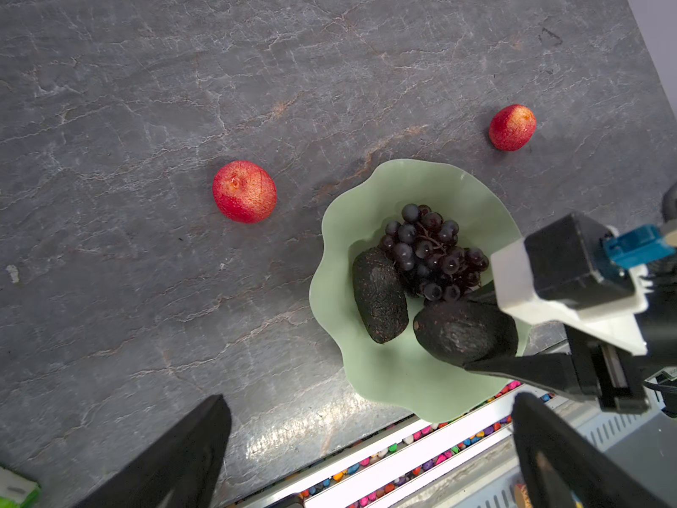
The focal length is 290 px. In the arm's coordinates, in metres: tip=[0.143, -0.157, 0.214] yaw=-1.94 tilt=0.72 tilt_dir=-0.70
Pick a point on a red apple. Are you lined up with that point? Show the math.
Red apple: at (244, 191)
Going straight down, the gripper lands at: (303, 349)
Error right in the image ≈ -0.060 m
Error up in the image ≈ 0.132 m
Image right, in the arm's axes = (cos(yaw), sin(yaw)) = (cos(-1.94), sin(-1.94)) = (-0.361, -0.933)
Image up, in the arm's axes = (-sin(yaw), cos(yaw)) = (0.933, -0.361)
Move = error right * image right + error up * image up = -0.060 * (-0.361, -0.933) + 0.132 * (0.933, -0.361) = (0.145, 0.008) m
Target = tip + move = (0.143, -0.157) + (0.145, 0.008) = (0.288, -0.149) m
Length of the move = sqrt(0.145^2 + 0.008^2) = 0.145 m
Lined up (within 0.02 m)? 0.145 >= 0.02, so no
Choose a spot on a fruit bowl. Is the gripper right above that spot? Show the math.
Fruit bowl: at (394, 373)
Going straight down, the gripper lands at: (303, 349)
Error right in the image ≈ 0.081 m
Error up in the image ≈ -0.019 m
Image right, in the arm's axes = (cos(yaw), sin(yaw)) = (cos(-1.94), sin(-1.94)) = (-0.361, -0.933)
Image up, in the arm's axes = (-sin(yaw), cos(yaw)) = (0.933, -0.361)
Move = error right * image right + error up * image up = 0.081 * (-0.361, -0.933) + (-0.019) * (0.933, -0.361) = (-0.047, -0.069) m
Target = tip + move = (0.143, -0.157) + (-0.047, -0.069) = (0.096, -0.226) m
Length of the move = sqrt((-0.047)^2 + (-0.069)^2) = 0.083 m
Lined up (within 0.02 m)? 0.083 >= 0.02, so no
